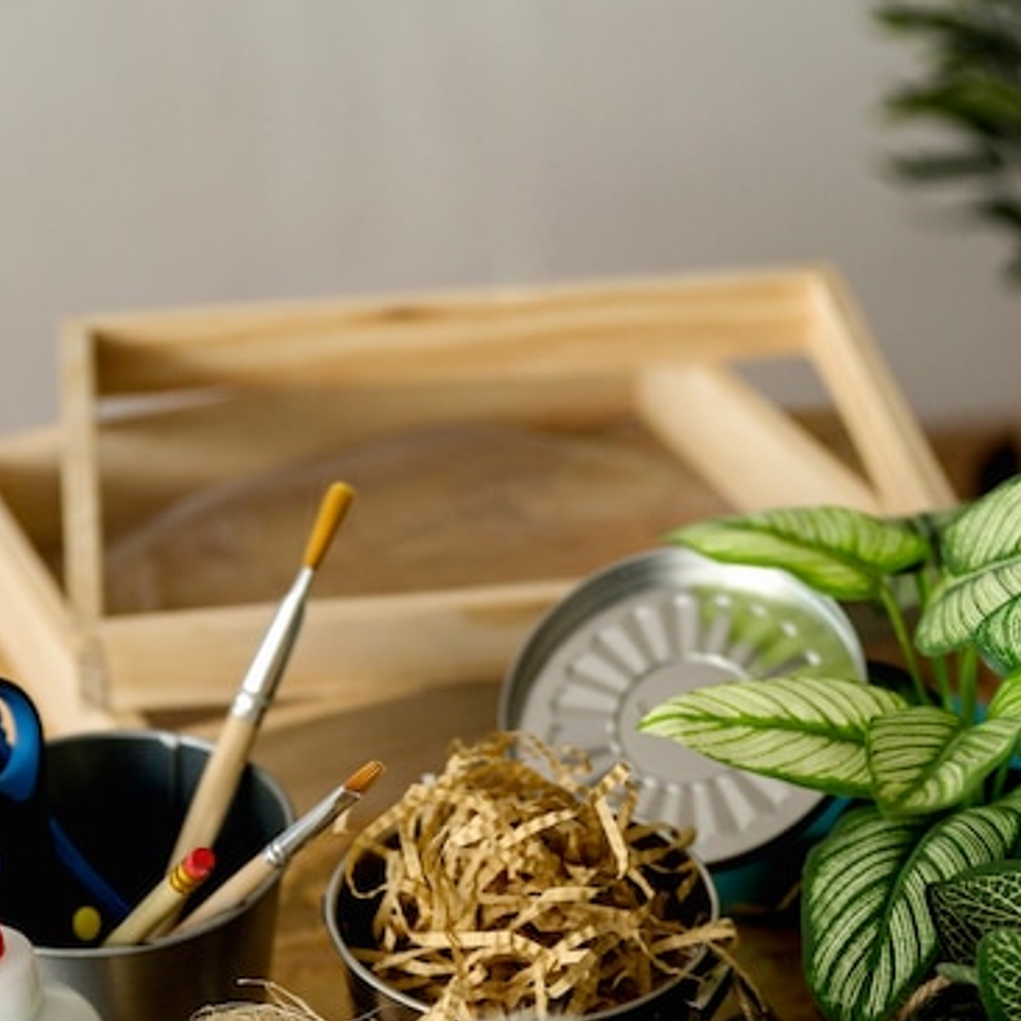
- I want to know how far the metal cup pencil holder near (132, 857) is from the camera. Report lengths in centimetres.
- 99 centimeters
- how much further is pixel (852, 483) than pixel (603, 997) from the cam
Report lengths in centimetres.
- 33 centimeters
- Depth estimate for the paintbrush near (258, 687), please. Report lengths in centimetres.
- 94 centimeters
- Find the depth of pixel (87, 818). Report lengths in centimetres.
- 98 centimeters
- Work out how far pixel (935, 947) is from the camera's viewpoint. Report lengths in centimetres.
- 88 centimeters
- how far away is the paintbrush near (258, 687) from the metal cup pencil holder near (132, 857)
Report lengths in centimetres.
- 8 centimeters
